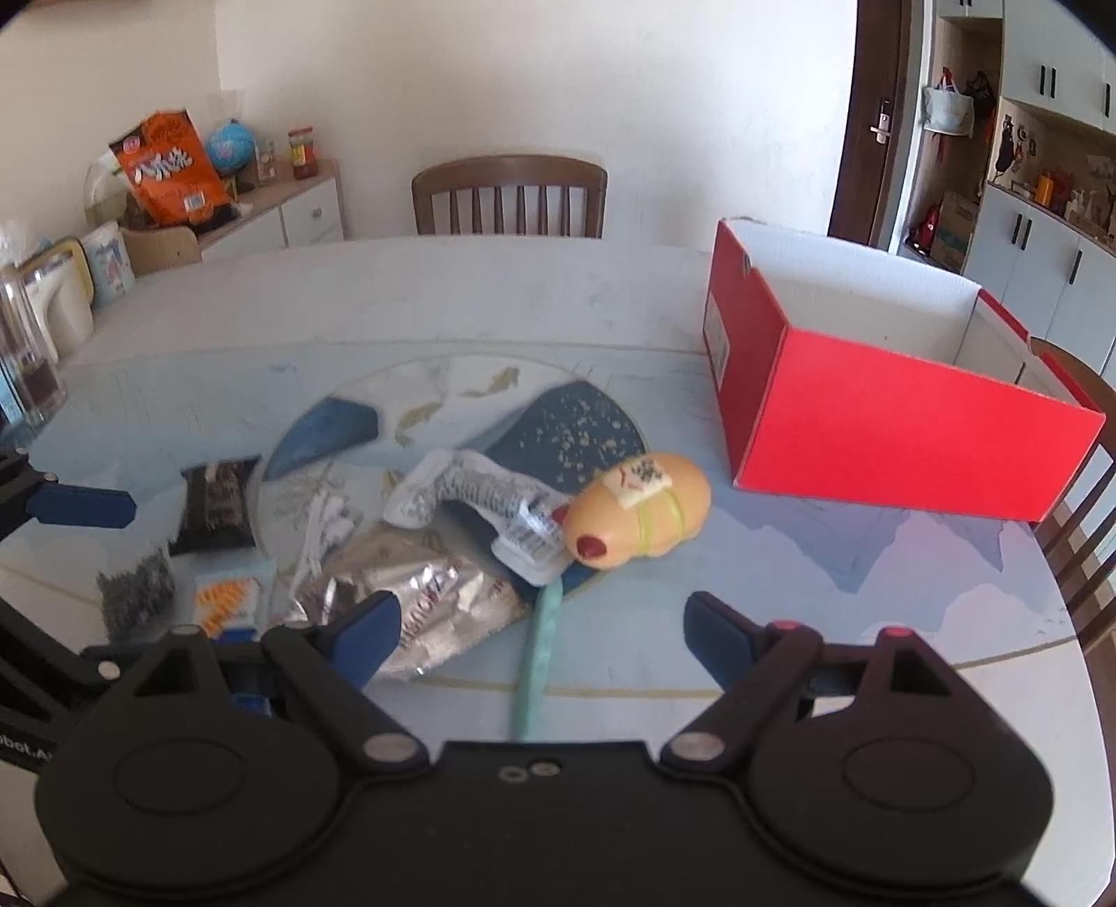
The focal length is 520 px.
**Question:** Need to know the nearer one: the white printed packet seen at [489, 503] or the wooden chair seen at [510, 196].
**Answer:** The white printed packet.

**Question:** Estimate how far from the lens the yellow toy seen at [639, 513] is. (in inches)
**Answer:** Around 8.8 inches.

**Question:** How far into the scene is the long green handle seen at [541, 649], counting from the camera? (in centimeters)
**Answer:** Around 21.6 centimeters.

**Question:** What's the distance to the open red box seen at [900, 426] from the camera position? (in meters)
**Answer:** Around 0.236 meters.

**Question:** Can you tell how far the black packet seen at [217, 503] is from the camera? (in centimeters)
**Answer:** Around 24.4 centimeters.

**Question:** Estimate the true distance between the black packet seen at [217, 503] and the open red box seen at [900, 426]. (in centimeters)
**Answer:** Around 37.7 centimeters.

